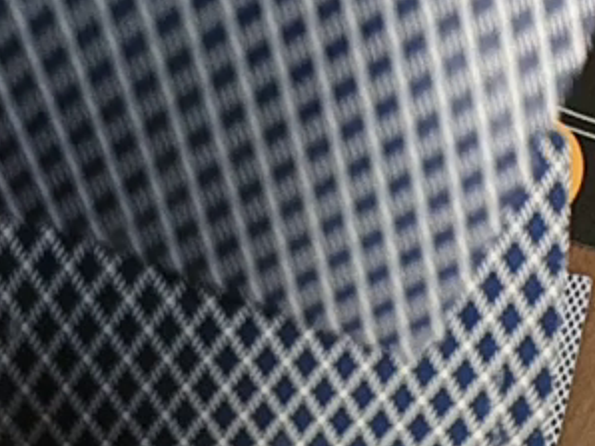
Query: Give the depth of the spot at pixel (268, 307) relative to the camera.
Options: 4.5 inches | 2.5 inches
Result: 2.5 inches
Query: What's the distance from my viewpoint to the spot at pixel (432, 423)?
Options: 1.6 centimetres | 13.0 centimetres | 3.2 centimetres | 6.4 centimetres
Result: 6.4 centimetres
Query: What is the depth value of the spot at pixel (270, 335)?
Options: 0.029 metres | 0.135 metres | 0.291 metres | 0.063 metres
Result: 0.063 metres
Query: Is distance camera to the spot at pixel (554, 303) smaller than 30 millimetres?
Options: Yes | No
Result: No
